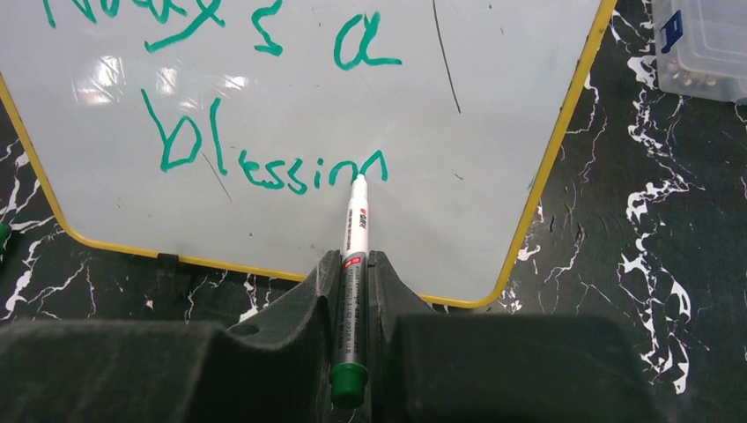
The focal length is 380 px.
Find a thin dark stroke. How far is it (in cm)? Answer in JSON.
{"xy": [454, 92], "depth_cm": 17.4}
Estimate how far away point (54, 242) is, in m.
0.287
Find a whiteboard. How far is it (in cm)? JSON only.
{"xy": [206, 110], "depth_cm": 19.7}
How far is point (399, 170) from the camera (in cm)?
20.0
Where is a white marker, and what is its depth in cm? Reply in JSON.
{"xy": [349, 372], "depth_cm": 9.3}
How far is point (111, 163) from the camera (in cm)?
22.4
